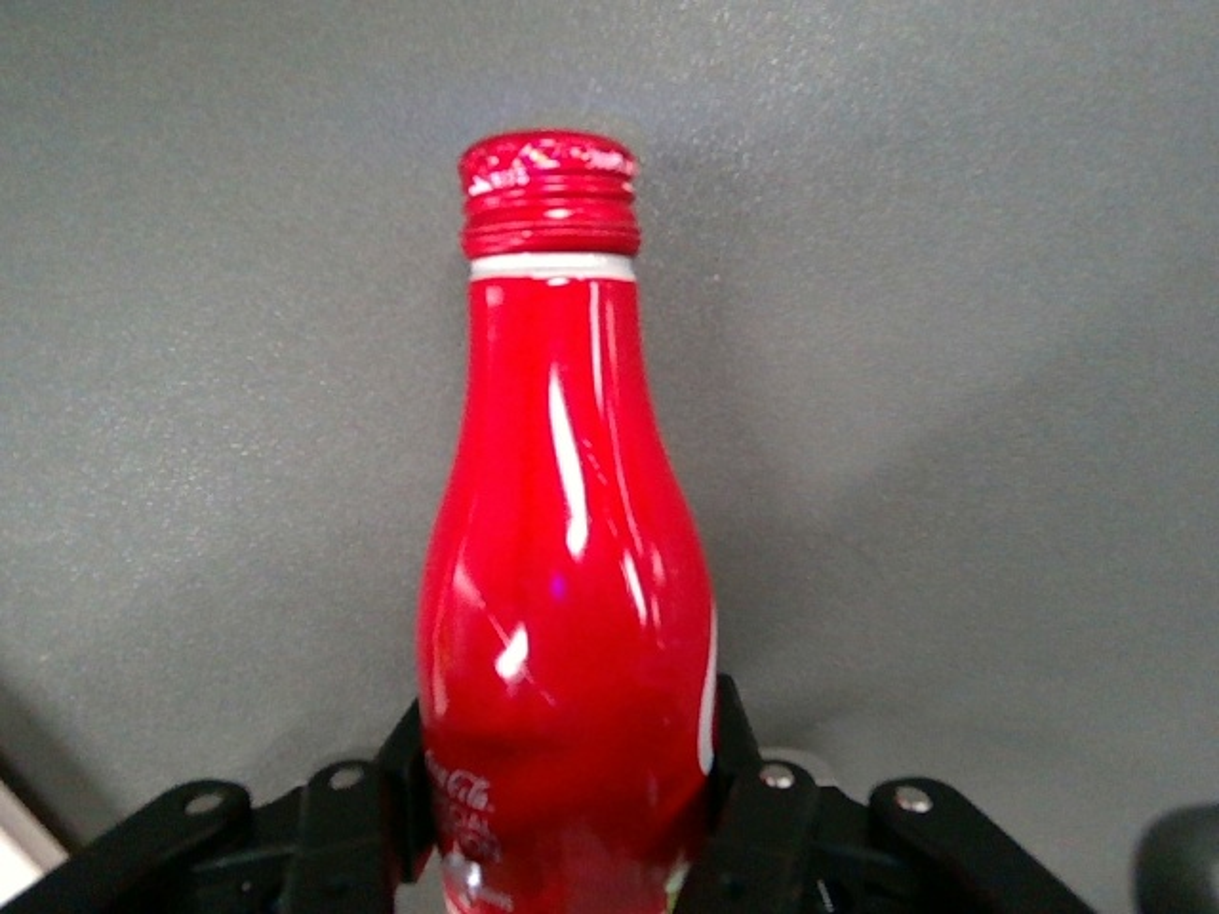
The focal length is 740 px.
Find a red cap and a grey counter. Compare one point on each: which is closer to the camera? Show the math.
Red cap: at (549, 170), depth ≈ 10.1 cm
Grey counter: at (991, 343), depth ≈ 14.6 cm
Compare the depths: 10.1 < 14.6
Closer to the camera: red cap
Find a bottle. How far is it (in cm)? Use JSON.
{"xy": [566, 629], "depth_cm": 10.0}
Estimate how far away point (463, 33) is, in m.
0.14
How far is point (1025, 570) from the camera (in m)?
0.15
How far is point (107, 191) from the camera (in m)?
0.14
